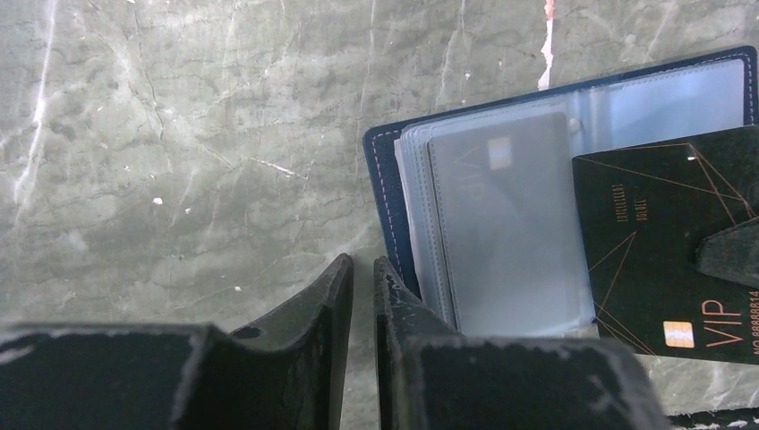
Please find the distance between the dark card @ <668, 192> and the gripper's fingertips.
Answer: 4.4in.
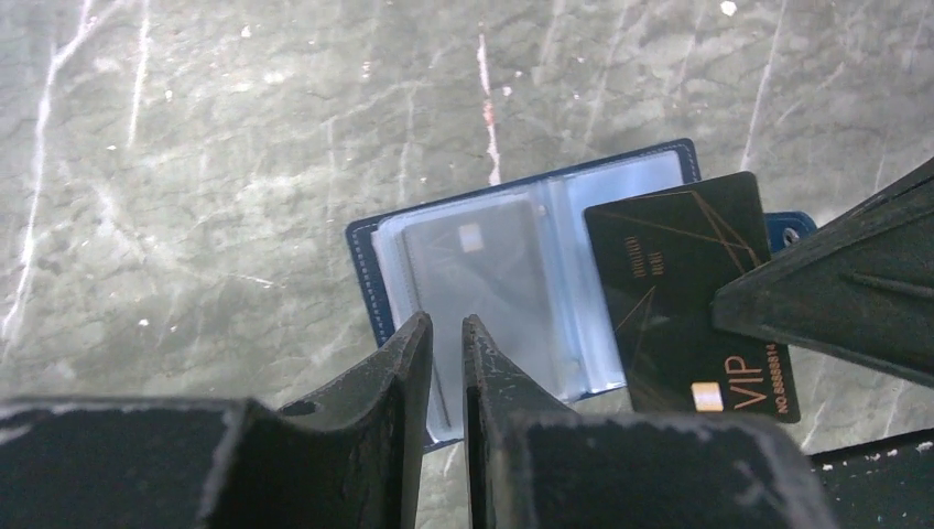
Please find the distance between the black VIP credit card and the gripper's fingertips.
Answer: 3.1in.
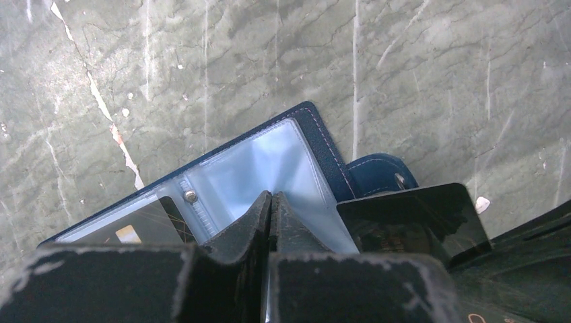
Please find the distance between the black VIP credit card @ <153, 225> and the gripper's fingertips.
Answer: 2.3in.
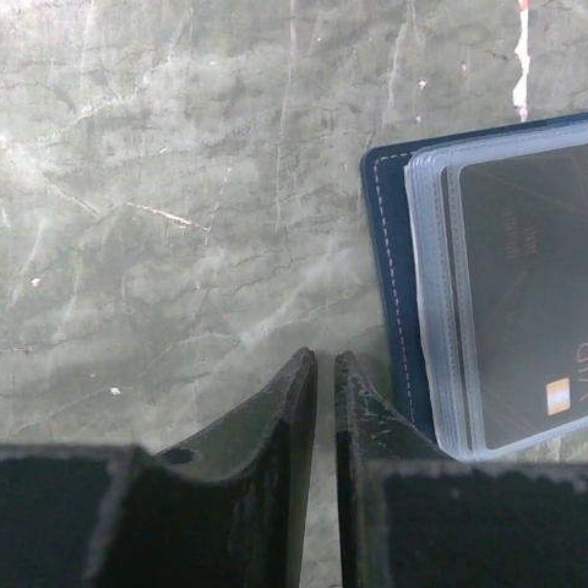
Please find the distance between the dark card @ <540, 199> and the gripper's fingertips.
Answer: 3.0in.
